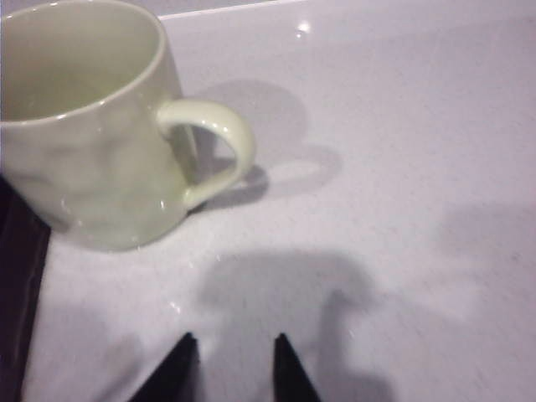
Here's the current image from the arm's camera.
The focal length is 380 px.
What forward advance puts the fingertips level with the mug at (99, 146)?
2.7 in.
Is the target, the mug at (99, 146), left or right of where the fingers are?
Left.
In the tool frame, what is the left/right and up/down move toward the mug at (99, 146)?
Left by 2.2 in and up by 1.0 in.
